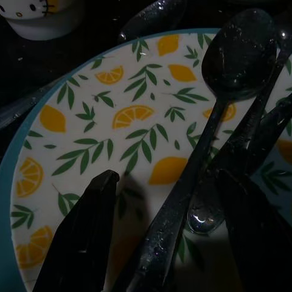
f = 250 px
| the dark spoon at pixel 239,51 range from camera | 5.8 inches |
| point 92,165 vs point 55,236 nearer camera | Point 55,236 |
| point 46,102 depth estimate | 5.7 inches |
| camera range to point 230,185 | 3.8 inches |
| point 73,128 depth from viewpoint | 5.5 inches |
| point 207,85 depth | 5.9 inches |
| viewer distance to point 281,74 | 5.8 inches |
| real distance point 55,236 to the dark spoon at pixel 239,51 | 5.5 inches |
